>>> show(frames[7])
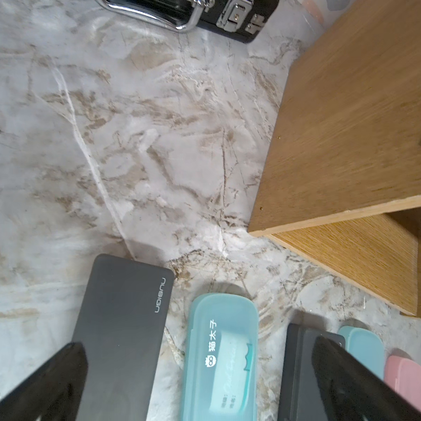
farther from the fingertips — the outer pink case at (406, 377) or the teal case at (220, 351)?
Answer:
The outer pink case
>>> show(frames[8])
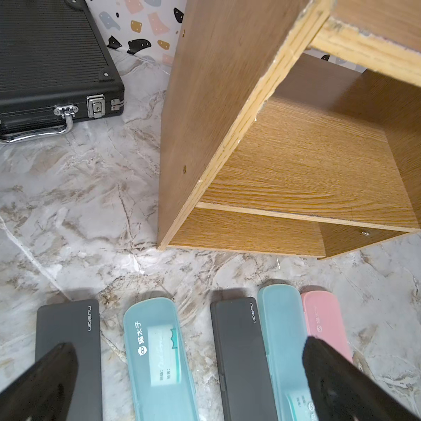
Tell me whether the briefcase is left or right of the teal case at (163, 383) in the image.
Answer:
Left
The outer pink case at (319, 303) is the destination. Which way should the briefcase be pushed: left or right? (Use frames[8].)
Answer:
Right
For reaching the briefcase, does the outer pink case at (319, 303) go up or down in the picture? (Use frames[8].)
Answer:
Up
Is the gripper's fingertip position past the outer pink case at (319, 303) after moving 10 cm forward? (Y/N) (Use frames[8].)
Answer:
N
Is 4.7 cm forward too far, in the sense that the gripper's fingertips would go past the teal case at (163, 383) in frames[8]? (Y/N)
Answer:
N
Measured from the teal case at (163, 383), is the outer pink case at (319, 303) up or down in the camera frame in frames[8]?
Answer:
Up
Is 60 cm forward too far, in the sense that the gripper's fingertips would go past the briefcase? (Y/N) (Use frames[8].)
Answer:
Y
